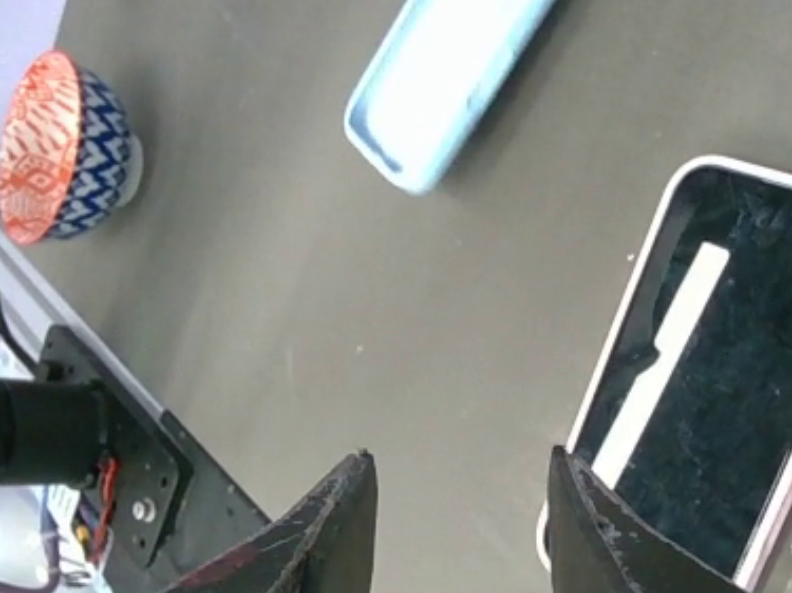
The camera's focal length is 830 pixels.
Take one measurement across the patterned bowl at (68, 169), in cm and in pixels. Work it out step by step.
Actual size: about 11.3 cm
Opposite edges: (49, 51), (79, 232)
Size in the image = sqrt((79 - 49)^2 + (232 - 51)^2) = 183 px
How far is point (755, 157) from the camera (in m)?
0.27
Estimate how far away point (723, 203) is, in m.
0.26
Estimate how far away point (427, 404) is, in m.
0.35
